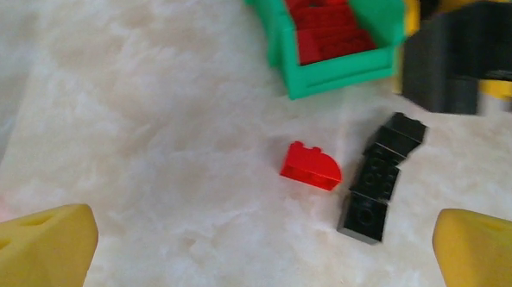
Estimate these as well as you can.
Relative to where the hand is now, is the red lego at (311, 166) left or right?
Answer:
right
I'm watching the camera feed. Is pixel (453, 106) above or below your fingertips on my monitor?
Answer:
above
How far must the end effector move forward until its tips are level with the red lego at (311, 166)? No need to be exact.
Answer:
approximately 15 centimeters
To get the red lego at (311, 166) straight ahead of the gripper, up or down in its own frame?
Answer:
down
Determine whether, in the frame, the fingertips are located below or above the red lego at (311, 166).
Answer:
below
